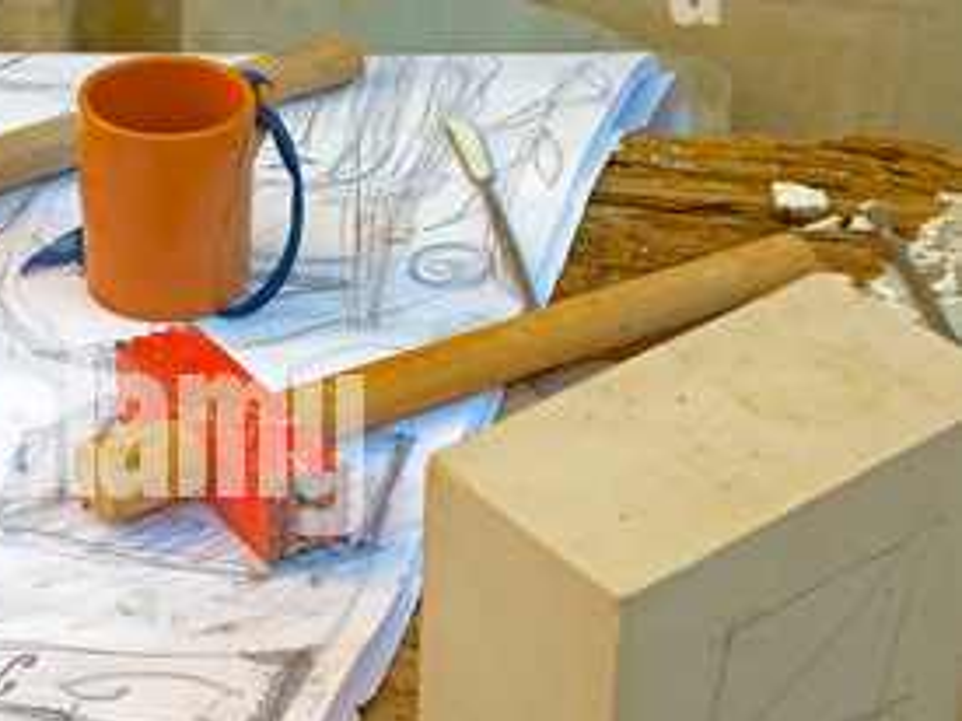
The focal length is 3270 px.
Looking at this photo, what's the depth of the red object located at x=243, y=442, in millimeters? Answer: Estimated at 1158 mm.
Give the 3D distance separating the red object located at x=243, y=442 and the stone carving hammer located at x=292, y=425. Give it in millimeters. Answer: My estimate is 19 mm.
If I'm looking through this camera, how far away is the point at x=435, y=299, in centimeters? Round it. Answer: About 131 cm.
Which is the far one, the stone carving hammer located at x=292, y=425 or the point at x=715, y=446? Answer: The stone carving hammer located at x=292, y=425 is farther.
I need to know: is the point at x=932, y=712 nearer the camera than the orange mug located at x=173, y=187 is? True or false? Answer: true
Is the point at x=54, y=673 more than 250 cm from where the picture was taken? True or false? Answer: false
